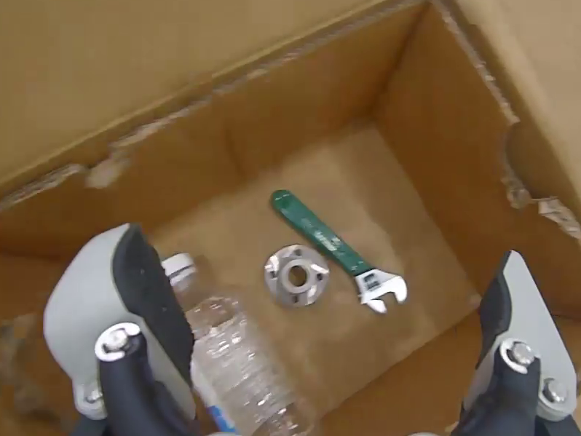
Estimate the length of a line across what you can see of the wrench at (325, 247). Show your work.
True span ≈ 15.3 cm
Edges: (271, 206), (399, 303)
Apparent span = sqrt((399 - 271)^2 + (303 - 206)^2) = 161 px
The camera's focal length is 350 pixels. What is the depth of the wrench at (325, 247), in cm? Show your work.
Distance from the camera = focal length * true span / apparent span = 350 * 15.3 / 161 = 33.3 cm
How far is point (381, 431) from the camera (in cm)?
24.4
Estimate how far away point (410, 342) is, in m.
0.331
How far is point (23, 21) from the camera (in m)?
0.118
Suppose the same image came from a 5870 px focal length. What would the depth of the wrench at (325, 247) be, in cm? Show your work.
Distance from the camera = focal length * true span / apparent span = 5870 * 15.3 / 161 = 557.8 cm
